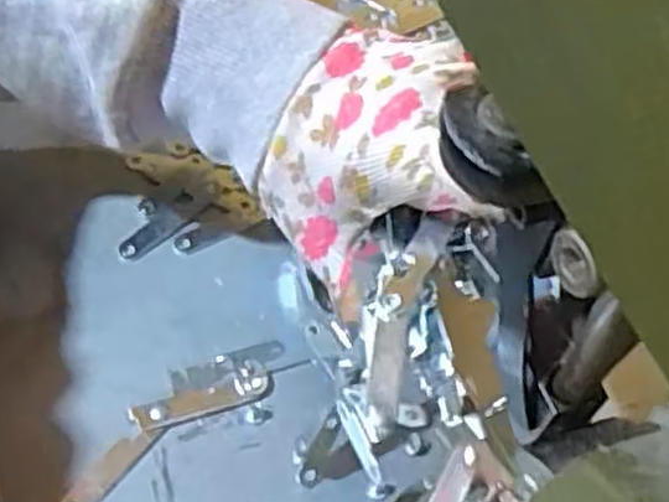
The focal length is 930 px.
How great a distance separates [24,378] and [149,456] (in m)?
0.058

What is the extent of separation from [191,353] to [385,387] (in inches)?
4.55

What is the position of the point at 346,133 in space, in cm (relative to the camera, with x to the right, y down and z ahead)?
(0.4, -3.7, 29.3)

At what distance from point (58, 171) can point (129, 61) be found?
12.0 cm

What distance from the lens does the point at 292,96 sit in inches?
12.00

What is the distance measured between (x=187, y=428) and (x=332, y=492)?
60mm

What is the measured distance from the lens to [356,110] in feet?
0.966

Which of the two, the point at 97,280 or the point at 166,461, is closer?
the point at 166,461

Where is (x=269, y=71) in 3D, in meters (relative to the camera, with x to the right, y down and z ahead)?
(-0.022, -0.060, 0.310)

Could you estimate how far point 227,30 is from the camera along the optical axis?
314 mm

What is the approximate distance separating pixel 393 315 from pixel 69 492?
0.461 ft

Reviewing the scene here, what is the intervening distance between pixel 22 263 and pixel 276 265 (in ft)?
0.345

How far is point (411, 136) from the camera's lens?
0.935 feet

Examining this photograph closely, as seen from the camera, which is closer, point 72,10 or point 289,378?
point 72,10

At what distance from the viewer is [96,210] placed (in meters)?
0.401

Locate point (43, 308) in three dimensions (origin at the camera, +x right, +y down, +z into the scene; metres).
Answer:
(-0.117, 0.023, 0.373)

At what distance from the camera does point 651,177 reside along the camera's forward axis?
0.365 ft

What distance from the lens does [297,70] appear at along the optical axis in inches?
12.19

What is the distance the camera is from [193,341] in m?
0.370

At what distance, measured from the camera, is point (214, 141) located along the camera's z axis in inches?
12.75

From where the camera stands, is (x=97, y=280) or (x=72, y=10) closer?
(x=72, y=10)

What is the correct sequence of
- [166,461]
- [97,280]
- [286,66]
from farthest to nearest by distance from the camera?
1. [97,280]
2. [166,461]
3. [286,66]

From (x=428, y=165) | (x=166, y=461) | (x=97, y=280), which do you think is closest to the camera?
(x=428, y=165)
